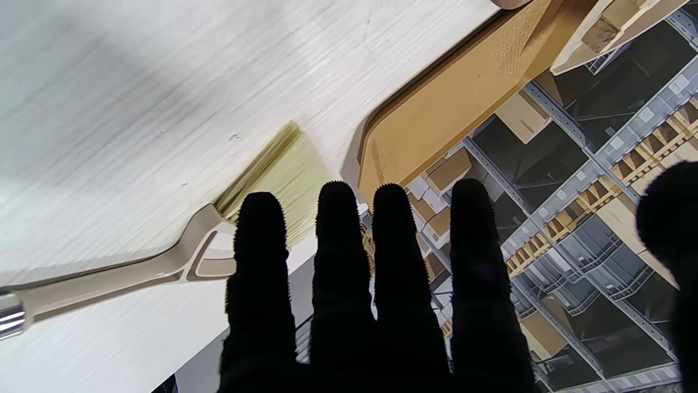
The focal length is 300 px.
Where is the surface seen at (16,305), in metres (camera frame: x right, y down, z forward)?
(-0.167, 0.055, 0.143)

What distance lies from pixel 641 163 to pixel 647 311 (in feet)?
0.861

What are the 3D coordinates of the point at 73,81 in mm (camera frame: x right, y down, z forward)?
(-96, -38, 100)

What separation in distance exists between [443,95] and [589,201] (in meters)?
0.450

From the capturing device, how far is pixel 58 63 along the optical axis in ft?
0.307

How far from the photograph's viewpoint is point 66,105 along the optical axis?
0.339ft

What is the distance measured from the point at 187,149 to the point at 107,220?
5.5 cm

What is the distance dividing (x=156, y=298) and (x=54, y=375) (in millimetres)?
92

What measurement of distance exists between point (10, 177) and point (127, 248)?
76mm

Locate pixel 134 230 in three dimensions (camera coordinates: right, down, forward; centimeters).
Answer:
(-12.5, 2.0, 16.8)

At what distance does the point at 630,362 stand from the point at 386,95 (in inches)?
25.50

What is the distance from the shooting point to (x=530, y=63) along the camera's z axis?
0.404 m

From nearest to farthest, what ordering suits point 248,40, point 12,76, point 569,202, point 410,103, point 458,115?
point 12,76 → point 248,40 → point 410,103 → point 458,115 → point 569,202

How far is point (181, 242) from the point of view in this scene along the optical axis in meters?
0.198

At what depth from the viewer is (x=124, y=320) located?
232mm

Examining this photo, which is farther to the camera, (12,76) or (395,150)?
(395,150)

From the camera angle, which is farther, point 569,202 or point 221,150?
point 569,202

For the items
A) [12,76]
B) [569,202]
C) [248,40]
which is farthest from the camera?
[569,202]

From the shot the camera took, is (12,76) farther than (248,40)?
No

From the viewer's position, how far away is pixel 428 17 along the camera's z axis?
0.196m

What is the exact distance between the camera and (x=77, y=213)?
0.137m

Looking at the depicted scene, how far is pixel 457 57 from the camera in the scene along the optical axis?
0.818 ft

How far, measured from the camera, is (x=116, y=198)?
0.475ft
